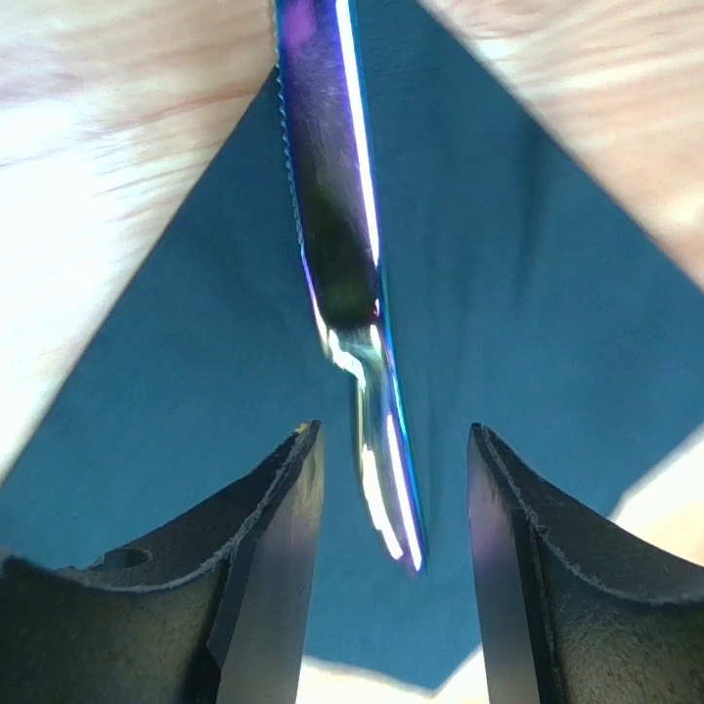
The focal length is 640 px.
Cropping away the half of the image with the part of the black paper napkin seen at (566, 343), which half would be kept, right or left?
[A] right
[B] left

B

Rotating the image by a half turn, which half holds the black paper napkin seen at (566, 343), right or left?
[A] right
[B] left

B

